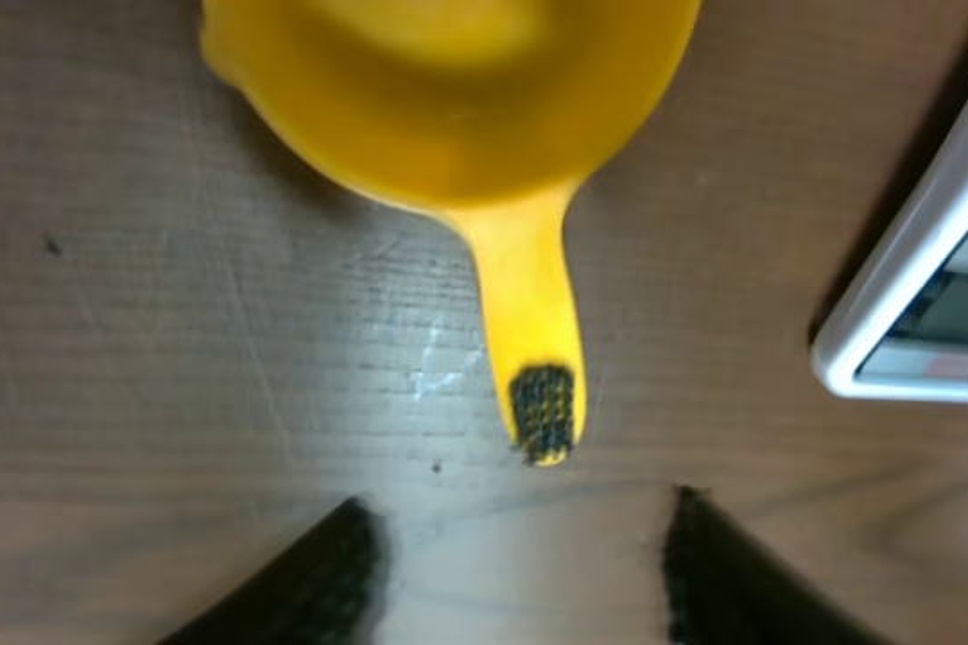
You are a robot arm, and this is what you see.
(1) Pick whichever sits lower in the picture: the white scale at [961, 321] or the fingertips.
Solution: the fingertips
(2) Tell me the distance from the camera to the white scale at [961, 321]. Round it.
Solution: 15 centimetres
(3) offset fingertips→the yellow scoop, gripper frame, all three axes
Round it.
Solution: 1 centimetre to the left, 6 centimetres up, 4 centimetres forward
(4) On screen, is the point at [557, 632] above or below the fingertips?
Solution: below
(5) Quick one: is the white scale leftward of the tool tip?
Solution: nope
